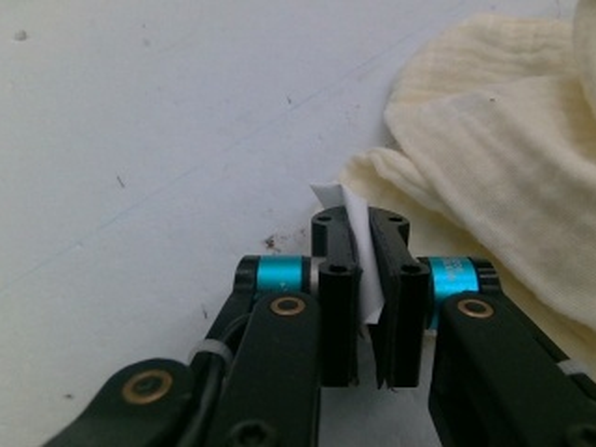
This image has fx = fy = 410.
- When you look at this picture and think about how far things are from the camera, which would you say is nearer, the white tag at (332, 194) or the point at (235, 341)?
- The point at (235, 341) sits closer.
